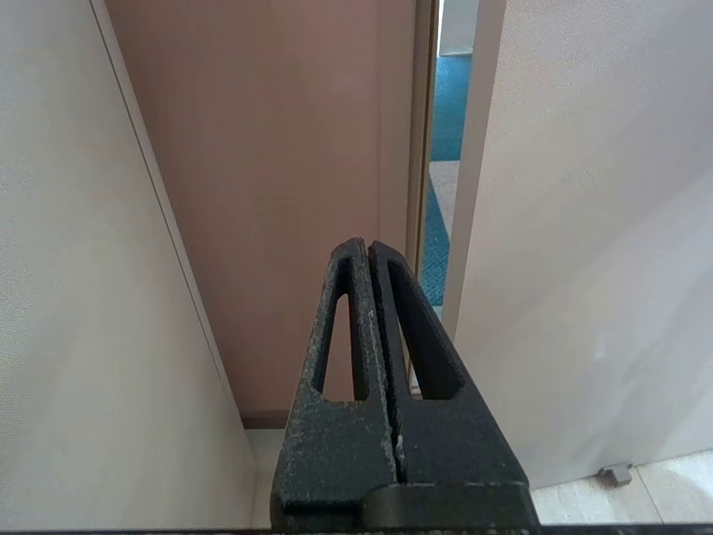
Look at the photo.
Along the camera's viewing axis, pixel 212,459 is 0.66 meters out.
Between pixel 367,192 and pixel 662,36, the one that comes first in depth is pixel 662,36.
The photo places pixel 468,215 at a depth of 0.52 meters.
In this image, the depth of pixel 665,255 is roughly 0.54 meters.
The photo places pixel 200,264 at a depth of 0.72 meters.
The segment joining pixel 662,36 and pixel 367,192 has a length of 0.36 meters.
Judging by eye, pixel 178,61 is 0.55 meters from the camera.
